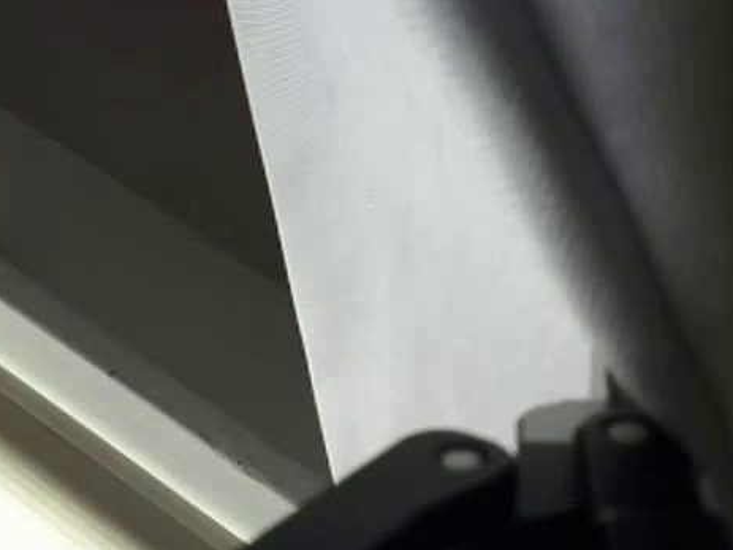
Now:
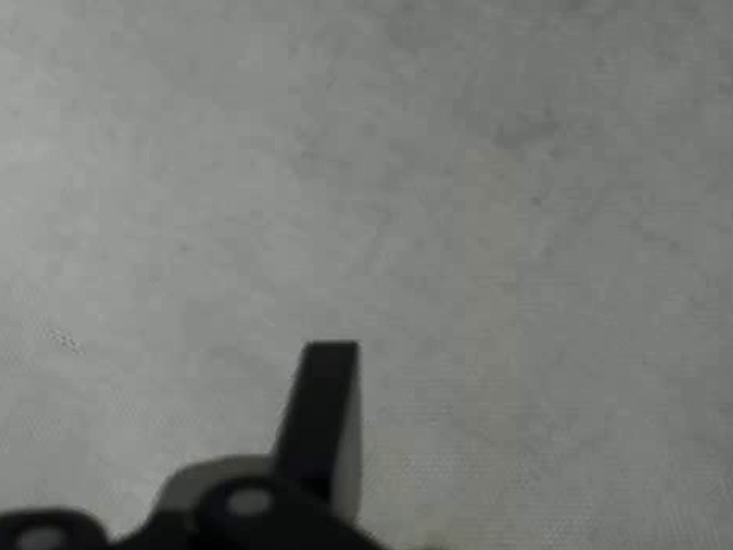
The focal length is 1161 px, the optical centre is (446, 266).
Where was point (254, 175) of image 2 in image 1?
out of view
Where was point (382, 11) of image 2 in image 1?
out of view
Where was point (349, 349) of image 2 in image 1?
on the gripper
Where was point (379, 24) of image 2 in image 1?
out of view
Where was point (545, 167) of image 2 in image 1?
out of view
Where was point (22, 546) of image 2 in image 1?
on the gripper
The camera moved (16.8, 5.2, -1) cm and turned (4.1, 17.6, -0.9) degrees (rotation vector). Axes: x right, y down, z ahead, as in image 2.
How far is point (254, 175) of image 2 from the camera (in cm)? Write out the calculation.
In image 1: out of view, so can't triangulate
Estimated depth ≈ 21.2 cm
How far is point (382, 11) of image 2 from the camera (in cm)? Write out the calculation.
In image 1: out of view, so can't triangulate
Estimated depth ≈ 19.4 cm
